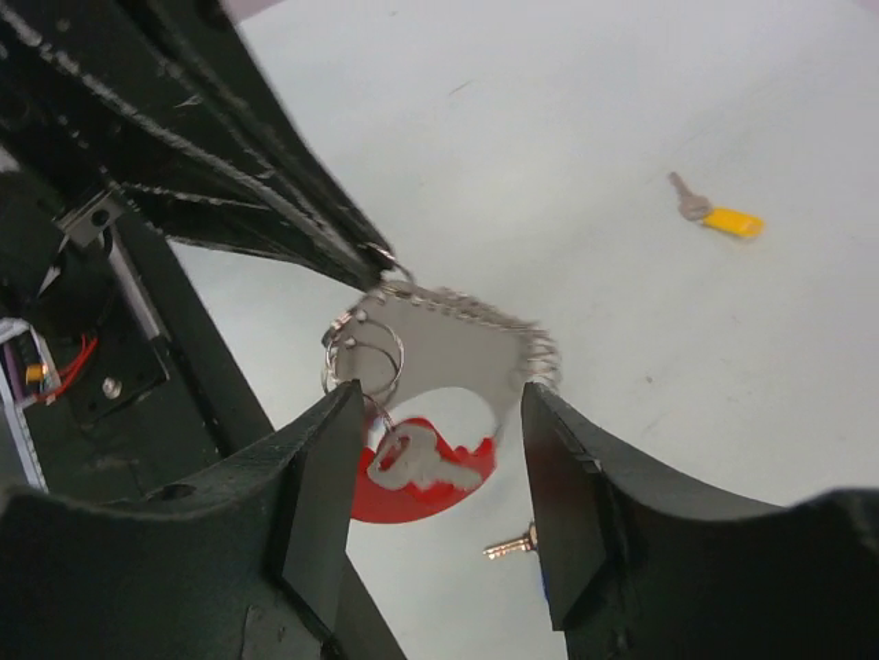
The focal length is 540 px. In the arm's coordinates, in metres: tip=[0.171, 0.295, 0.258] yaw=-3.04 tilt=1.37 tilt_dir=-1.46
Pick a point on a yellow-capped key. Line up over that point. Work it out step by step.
Yellow-capped key: at (694, 206)
Going straight down, the gripper lands at: (476, 522)
Gap right in the picture ≈ 0.192 m
Gap up in the picture ≈ 0.247 m
Picture right, in the arm's axes = (cos(yaw), sin(yaw)) = (cos(-3.04), sin(-3.04)) = (-0.995, -0.101)
Picture up, in the arm's axes = (-sin(yaw), cos(yaw)) = (0.101, -0.995)
Move = gap right · picture right + gap up · picture up = 0.192 · (-0.995, -0.101) + 0.247 · (0.101, -0.995) = (-0.166, -0.265) m
Target = tip + move = (0.171, 0.295) + (-0.166, -0.265) = (0.005, 0.030) m
Distance to move = √((-0.166)² + (-0.265)²) = 0.313 m
Lined up before the move (within 0.02 m)? 0.313 ≥ 0.02, so no
